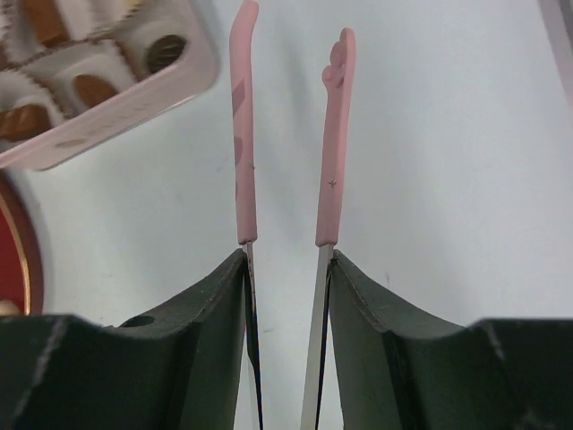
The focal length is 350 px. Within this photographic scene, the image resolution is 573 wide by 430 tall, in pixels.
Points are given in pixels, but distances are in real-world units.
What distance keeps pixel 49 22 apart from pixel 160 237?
0.559ft

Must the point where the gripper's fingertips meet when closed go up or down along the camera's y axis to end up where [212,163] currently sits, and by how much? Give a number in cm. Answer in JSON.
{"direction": "up", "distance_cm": 5.8}

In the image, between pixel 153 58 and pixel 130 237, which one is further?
pixel 130 237

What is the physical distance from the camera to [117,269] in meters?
0.284

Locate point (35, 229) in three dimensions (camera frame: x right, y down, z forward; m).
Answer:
(-0.209, 0.010, 0.283)

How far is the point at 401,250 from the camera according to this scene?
0.270 m

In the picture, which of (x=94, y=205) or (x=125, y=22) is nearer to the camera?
(x=125, y=22)

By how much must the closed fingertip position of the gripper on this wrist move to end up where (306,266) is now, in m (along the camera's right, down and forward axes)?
(0.014, 0.022, 0.126)

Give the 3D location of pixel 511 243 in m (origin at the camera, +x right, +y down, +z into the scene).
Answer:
(0.169, 0.020, 0.266)

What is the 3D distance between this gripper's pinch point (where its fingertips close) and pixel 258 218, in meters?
0.127

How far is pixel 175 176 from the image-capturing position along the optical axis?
10.76 inches

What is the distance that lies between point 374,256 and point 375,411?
8.10 inches

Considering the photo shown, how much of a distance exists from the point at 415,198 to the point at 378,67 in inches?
3.99

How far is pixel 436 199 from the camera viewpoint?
10.45 inches

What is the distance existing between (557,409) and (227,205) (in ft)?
0.839

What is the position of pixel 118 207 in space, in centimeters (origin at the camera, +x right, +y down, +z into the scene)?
(-13.7, -0.8, 27.8)

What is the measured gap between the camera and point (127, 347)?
0.144 ft

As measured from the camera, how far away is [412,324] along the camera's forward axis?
7.3 centimetres

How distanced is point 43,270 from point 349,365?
0.963 ft

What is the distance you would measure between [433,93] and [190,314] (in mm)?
247

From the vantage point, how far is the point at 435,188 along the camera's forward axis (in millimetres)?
265

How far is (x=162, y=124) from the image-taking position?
0.270 meters

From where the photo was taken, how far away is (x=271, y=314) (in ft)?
0.922

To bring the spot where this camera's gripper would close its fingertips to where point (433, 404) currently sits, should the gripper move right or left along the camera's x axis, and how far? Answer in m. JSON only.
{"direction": "right", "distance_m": 0.021}
